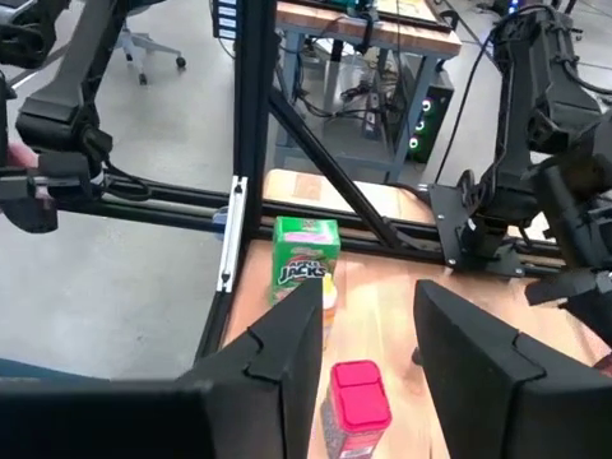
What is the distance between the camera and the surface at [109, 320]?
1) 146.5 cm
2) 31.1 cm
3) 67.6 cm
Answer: 1
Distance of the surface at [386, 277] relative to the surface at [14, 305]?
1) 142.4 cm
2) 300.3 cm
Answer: 1
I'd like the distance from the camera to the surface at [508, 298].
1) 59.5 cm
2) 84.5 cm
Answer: 1
